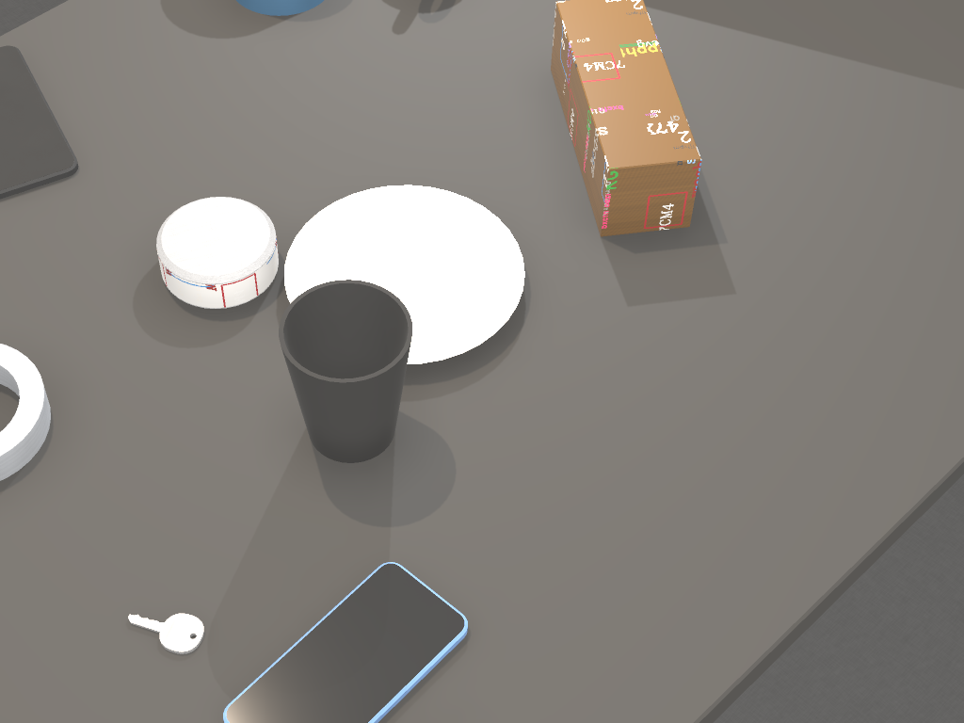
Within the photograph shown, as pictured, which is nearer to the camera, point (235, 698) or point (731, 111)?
point (235, 698)

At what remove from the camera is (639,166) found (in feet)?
3.823

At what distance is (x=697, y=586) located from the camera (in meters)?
1.030

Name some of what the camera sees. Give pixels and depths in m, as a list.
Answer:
- plate [417, 262]: 1.192 m
- box [623, 117]: 1.196 m

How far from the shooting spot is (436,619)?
3.284 feet

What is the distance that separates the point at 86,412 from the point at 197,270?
12.6cm

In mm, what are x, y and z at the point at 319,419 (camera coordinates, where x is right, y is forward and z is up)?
(-104, 1042, -37)

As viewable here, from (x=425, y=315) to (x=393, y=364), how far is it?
16.0 centimetres

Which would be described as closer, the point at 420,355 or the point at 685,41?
the point at 420,355

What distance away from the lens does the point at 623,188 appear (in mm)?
1180

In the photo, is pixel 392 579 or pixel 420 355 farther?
pixel 420 355

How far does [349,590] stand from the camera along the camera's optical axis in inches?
40.23

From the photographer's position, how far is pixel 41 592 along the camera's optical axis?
3.332 ft

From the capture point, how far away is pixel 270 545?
3.416 ft

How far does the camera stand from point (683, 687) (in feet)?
3.233

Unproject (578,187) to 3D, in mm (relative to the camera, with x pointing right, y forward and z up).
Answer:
(74, 1249, 133)

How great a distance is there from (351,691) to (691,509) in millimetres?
256

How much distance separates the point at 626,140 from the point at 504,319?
0.163 m
